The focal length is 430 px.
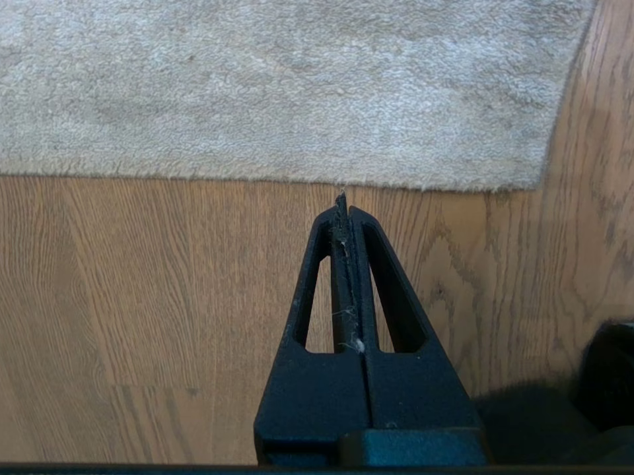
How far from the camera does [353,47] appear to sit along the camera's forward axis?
1.228ft

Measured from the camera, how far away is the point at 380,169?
1.331ft

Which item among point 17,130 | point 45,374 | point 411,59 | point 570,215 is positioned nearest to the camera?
point 411,59

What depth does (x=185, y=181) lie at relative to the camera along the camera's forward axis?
432 millimetres

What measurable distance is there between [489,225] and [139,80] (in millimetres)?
374

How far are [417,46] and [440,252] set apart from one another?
0.688 feet

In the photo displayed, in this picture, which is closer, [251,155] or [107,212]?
[251,155]

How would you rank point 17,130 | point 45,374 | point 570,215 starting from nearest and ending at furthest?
point 17,130
point 570,215
point 45,374

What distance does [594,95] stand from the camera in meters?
0.40

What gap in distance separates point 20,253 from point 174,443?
0.33 metres

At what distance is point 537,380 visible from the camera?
529 millimetres

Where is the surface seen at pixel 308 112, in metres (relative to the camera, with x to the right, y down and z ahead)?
(-0.008, -0.116, 0.396)

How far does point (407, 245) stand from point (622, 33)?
0.27m

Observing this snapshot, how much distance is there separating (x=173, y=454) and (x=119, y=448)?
7.8 centimetres

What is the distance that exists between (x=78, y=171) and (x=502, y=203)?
43.5 cm

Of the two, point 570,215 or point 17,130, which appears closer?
point 17,130

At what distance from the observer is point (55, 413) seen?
0.58 meters

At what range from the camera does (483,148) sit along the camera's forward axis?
0.39 metres

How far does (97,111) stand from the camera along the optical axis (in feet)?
1.30

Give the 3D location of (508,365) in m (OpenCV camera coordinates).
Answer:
(0.236, 0.158, 0.522)

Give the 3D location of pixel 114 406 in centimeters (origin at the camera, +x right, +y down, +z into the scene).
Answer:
(-27.5, 22.9, 56.3)

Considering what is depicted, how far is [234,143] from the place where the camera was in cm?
40.7

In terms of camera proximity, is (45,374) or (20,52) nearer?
(20,52)
